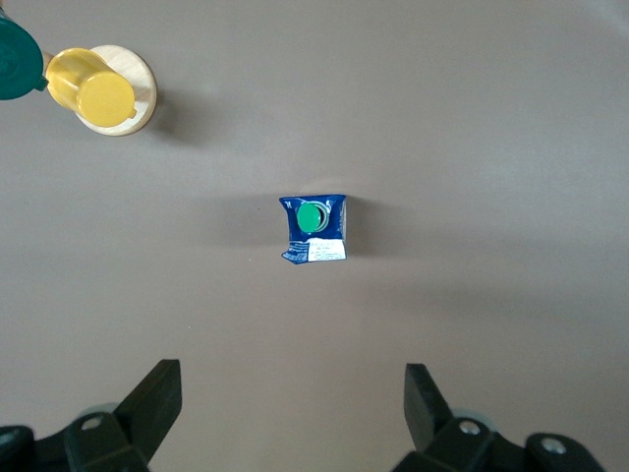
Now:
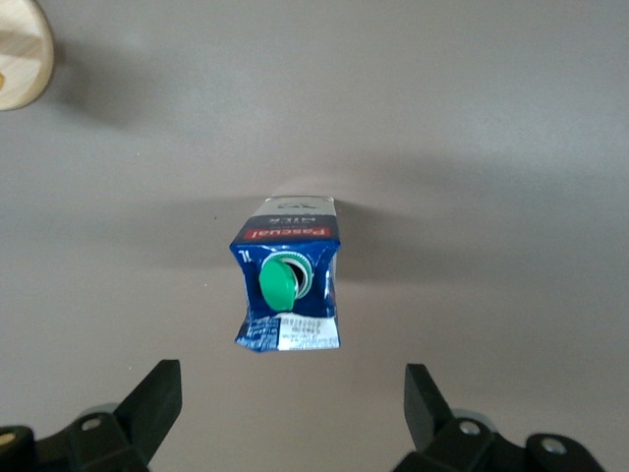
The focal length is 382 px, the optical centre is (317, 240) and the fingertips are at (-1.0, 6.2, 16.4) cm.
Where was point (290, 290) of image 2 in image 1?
[315, 219]
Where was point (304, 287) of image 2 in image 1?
[323, 222]
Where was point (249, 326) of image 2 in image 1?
[290, 245]
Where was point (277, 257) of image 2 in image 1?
[308, 203]
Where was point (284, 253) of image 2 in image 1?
[312, 202]
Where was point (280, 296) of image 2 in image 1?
[309, 222]
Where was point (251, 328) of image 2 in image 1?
[291, 246]
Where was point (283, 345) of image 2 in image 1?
[311, 258]
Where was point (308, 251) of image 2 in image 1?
[326, 200]
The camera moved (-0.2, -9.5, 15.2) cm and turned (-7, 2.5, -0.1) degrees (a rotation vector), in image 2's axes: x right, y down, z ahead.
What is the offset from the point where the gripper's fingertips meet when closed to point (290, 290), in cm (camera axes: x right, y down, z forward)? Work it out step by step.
Same point in image 1: (315, 219)
Lens distortion: small
Without the rotation = (315, 219) rotated by (7, -2.5, 0.1) degrees = (298, 172)
Parallax in y = 172 - 290 = -118 px
Pixels from centre = 172 - 240 = -68 px
Depth = (focal length × move down - pixels from centre × move ahead) / parallax = (382 × (-9.5) - (-68) × 15.2) / (-118) = (-3629 - (-1033.6)) / (-118) = -2595.4 / (-118) = 22.0 cm
Right of the camera = (x - centre x) × depth / focal length = (290 - 317) × 22.0 / 382 = -1.6 cm
Down from the camera = (y - centre y) × depth / focal length = (290 - 240) × 22.0 / 382 = 2.9 cm
Offset = (right, down, depth) - fingertips = (-1.6, 2.9, 22.0) - (-1.0, 6.2, 16.4) = (-0.6, -3.3, 5.6) cm
Would closing now pinch that exact spot? no
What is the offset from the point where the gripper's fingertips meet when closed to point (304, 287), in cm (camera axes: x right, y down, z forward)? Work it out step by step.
Same point in image 1: (323, 222)
Lens distortion: small
Without the rotation = (323, 222) rotated by (7, -2.5, 0.1) degrees = (306, 175)
Parallax in y = 175 - 287 = -112 px
Pixels from centre = 175 - 240 = -65 px
Depth = (focal length × move down - pixels from centre × move ahead) / parallax = (382 × (-9.5) - (-65) × 15.2) / (-112) = (-3629 - (-988)) / (-112) = -2641 / (-112) = 23.6 cm
Right of the camera = (x - centre x) × depth / focal length = (304 - 317) × 23.6 / 382 = -0.8 cm
Down from the camera = (y - centre y) × depth / focal length = (287 - 240) × 23.6 / 382 = 2.9 cm
Offset = (right, down, depth) - fingertips = (-0.8, 2.9, 23.6) - (-1.0, 6.2, 16.4) = (0.2, -3.3, 7.2) cm
Would closing now pinch that exact spot? no
